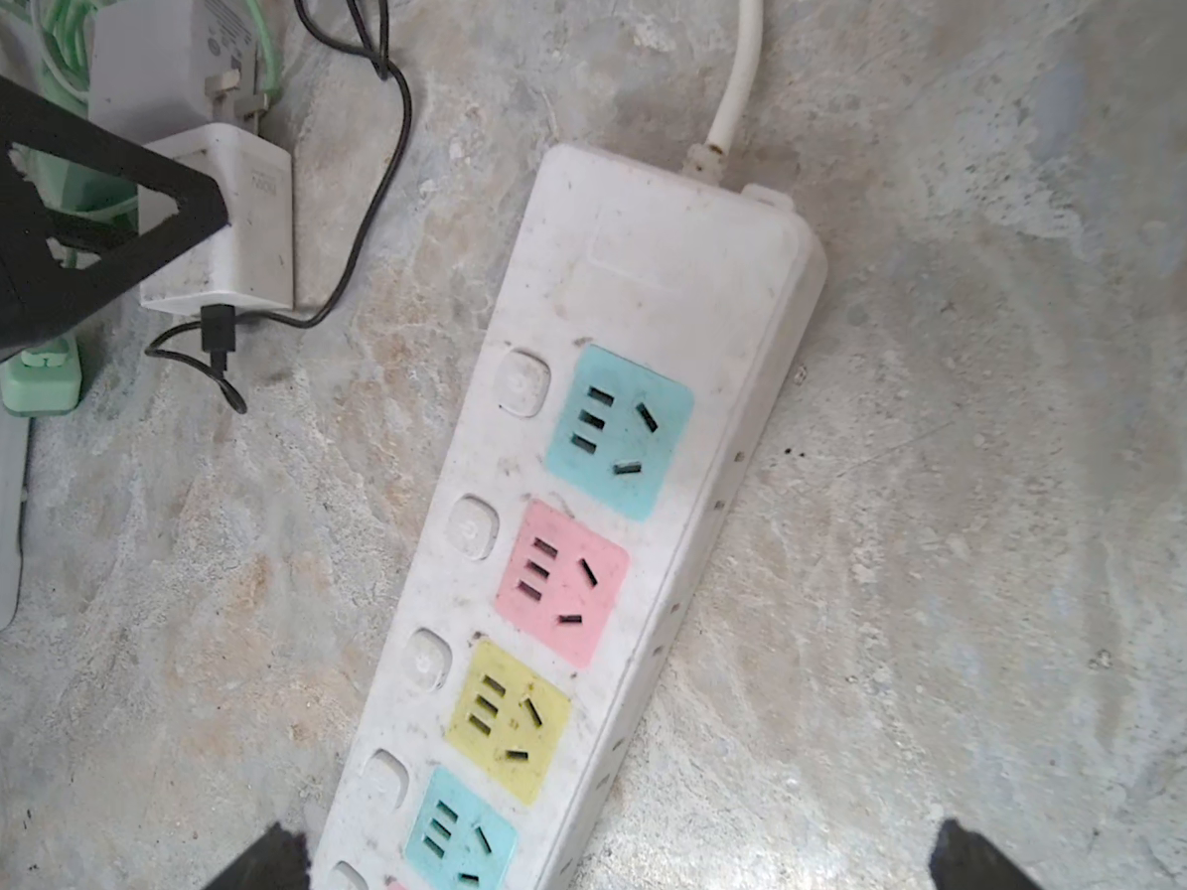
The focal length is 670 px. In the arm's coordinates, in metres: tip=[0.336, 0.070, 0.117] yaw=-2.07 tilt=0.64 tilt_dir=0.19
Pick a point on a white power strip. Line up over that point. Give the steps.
White power strip: pixel (623, 280)
Going straight down, the gripper lands at: (784, 676)
Offset right in the image ≈ -0.035 m
Offset up in the image ≈ 0.102 m
Image right, in the arm's axes = (cos(yaw), sin(yaw)) = (cos(-2.07), sin(-2.07)) = (-0.479, -0.878)
Image up, in the arm's axes = (-sin(yaw), cos(yaw)) = (0.878, -0.479)
Move = offset right × image right + offset up × image up = -0.035 × (-0.479, -0.878) + 0.102 × (0.878, -0.479) = (0.106, -0.018) m
New position = tip + move = (0.336, 0.070) + (0.106, -0.018) = (0.442, 0.052) m
Length of the move = √(0.106² + (-0.018)²) = 0.108 m
Lined up before the move (within 0.02 m)? 0.108 ≥ 0.02, so no
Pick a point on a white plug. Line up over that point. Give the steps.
White plug: pixel (245, 208)
Going straight down, the gripper lands at: (784, 676)
Offset right in the image ≈ -0.197 m
Offset up in the image ≈ 0.150 m
Image right, in the arm's axes = (cos(yaw), sin(yaw)) = (cos(-2.07), sin(-2.07)) = (-0.479, -0.878)
Image up, in the arm's axes = (-sin(yaw), cos(yaw)) = (0.878, -0.479)
Move = offset right × image right + offset up × image up = -0.197 × (-0.479, -0.878) + 0.150 × (0.878, -0.479) = (0.226, 0.101) m
New position = tip + move = (0.336, 0.070) + (0.226, 0.101) = (0.562, 0.171) m
Length of the move = √(0.226² + 0.101²) = 0.248 m
Lined up before the move (within 0.02 m)? 0.248 ≥ 0.02, so no
